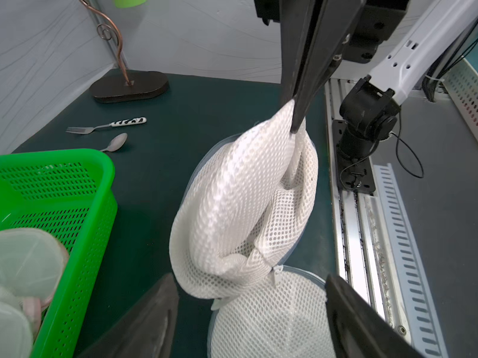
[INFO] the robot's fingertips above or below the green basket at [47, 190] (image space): below
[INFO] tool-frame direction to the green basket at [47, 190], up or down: down
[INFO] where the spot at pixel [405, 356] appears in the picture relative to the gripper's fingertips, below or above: below
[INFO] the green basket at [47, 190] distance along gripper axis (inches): 10
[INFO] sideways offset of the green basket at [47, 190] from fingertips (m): left: 0.36
